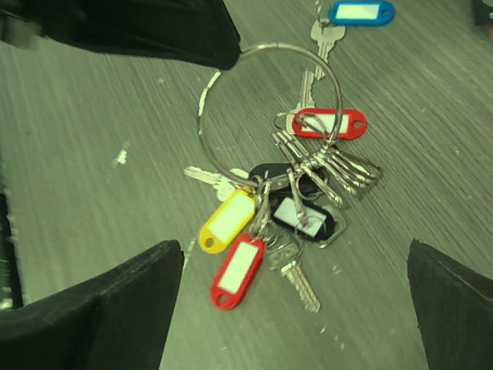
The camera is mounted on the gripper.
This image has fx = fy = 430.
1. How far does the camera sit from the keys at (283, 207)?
10.2 inches
